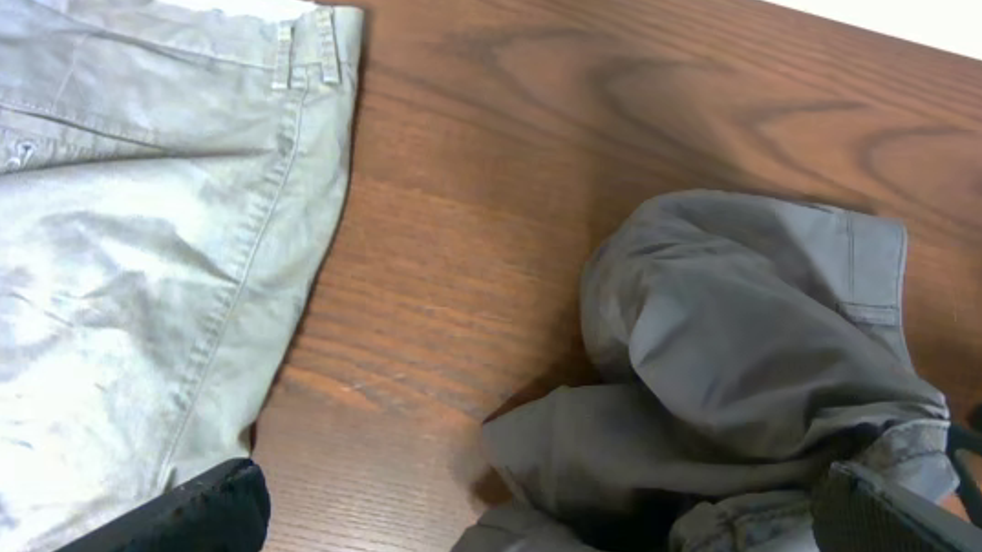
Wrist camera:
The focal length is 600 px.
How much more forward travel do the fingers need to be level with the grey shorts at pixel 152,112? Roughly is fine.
roughly 0.29 m
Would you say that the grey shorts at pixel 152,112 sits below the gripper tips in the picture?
no
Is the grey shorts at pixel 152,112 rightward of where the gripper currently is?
no
